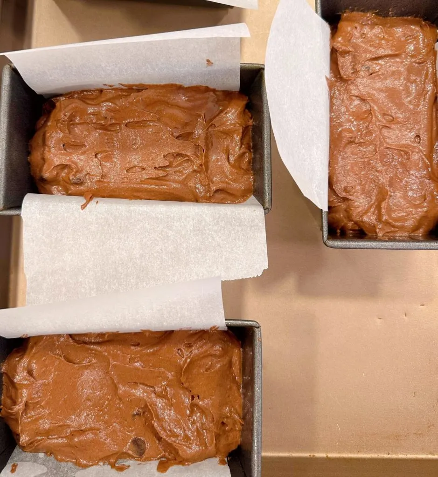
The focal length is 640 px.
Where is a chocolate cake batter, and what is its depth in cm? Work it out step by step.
Position in the image: (145, 143)
Opposite edges: (31, 143), (251, 145)
Apparent span = √((251 − 31)² + (145 − 143)²) = 220 px
Actual span ≈ 12.4 cm
Depth = focal length × actual span / apparent span = 640 × 12.4 / 220 = 36.1 cm
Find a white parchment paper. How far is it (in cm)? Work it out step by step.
Position in the image: (134, 243)
Opposite edges: (23, 249), (264, 238)
Apparent span = √((264 − 23)² + (249 − 238)²) = 241 px
Actual span ≈ 13.2 cm
Depth = focal length × actual span / apparent span = 640 × 13.2 / 241 = 35.1 cm
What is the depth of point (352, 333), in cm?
40.6
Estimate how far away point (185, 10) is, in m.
0.411
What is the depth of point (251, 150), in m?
0.371
